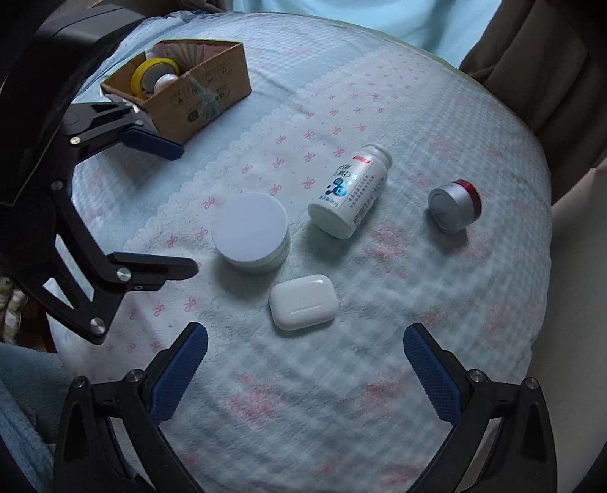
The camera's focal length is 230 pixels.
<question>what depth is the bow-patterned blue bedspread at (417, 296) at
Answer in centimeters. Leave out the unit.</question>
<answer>20.4</answer>
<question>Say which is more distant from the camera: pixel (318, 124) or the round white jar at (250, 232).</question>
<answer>pixel (318, 124)</answer>
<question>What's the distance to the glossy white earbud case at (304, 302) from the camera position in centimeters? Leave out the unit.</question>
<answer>19.3</answer>
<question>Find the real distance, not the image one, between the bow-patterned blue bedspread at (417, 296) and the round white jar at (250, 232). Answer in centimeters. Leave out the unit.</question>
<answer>16.4</answer>
